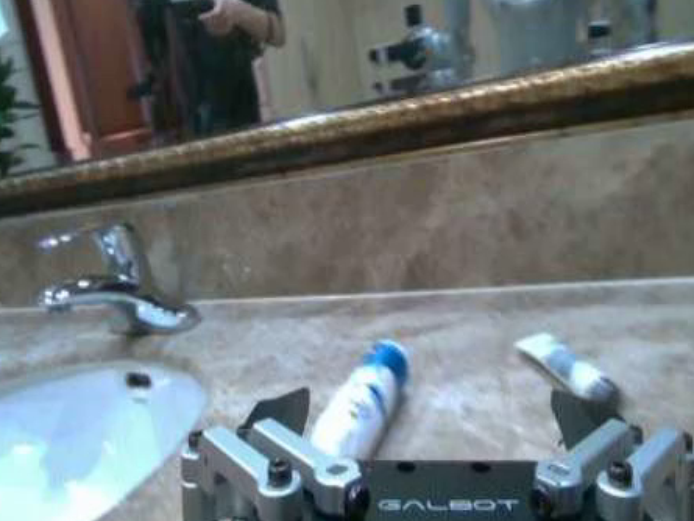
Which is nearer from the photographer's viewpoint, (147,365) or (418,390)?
(418,390)

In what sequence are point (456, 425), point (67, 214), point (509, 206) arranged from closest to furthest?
point (456, 425) → point (509, 206) → point (67, 214)

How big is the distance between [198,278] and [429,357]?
414mm

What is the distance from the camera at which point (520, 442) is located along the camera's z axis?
0.35 m

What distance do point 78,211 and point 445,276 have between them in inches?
23.41

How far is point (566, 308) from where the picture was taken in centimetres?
50.2

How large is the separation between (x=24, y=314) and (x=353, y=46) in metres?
2.35

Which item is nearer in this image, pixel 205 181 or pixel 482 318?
pixel 482 318

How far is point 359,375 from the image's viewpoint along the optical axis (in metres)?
0.40

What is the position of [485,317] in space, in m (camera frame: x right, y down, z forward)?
(0.146, 0.045, 0.523)

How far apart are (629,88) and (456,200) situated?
0.20m

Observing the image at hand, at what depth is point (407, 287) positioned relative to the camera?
0.62 metres

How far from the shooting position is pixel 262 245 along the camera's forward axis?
70.7 centimetres

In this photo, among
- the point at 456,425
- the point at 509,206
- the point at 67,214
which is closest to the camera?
the point at 456,425

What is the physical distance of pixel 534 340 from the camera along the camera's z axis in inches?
17.35

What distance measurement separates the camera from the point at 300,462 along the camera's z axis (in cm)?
14.4

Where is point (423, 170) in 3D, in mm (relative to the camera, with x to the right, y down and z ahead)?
(89, -78, 584)

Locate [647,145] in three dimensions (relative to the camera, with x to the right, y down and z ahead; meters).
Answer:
(0.317, -0.090, 0.499)

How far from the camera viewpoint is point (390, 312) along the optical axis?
1.933 feet

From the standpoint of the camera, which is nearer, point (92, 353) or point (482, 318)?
point (482, 318)

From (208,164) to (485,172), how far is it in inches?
14.69

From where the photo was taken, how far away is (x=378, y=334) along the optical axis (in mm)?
548

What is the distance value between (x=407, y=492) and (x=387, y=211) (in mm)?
491
